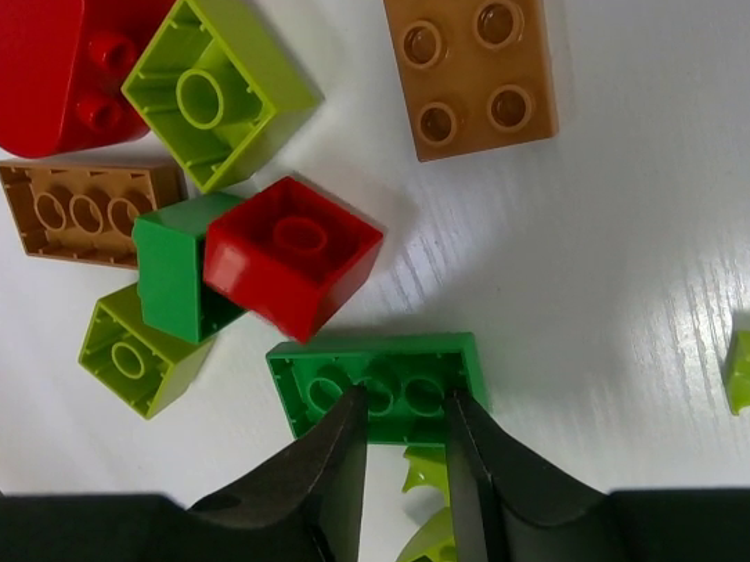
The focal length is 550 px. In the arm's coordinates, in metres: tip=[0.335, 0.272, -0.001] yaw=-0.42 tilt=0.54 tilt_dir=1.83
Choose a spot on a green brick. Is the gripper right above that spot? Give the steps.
Green brick: at (213, 85)
Spot straight below the gripper: (412, 389)
Error right in the picture ~ -0.042 m
Error up in the picture ~ 0.080 m
Picture right, in the arm's axes = (cos(yaw), sin(yaw)) = (cos(-0.42), sin(-0.42)) = (0.913, -0.408)
Picture up, in the arm's axes = (-sin(yaw), cos(yaw)) = (0.408, 0.913)
Move = error right * picture right + error up * picture up = -0.042 * (0.913, -0.408) + 0.080 * (0.408, 0.913) = (-0.006, 0.090) m
Goal = tip + move = (0.335, 0.272) + (-0.006, 0.090) = (0.329, 0.362) m
Length of the move = sqrt((-0.006)**2 + 0.090**2) = 0.090 m
Lined up (within 0.02 m)? 0.090 >= 0.02, so no
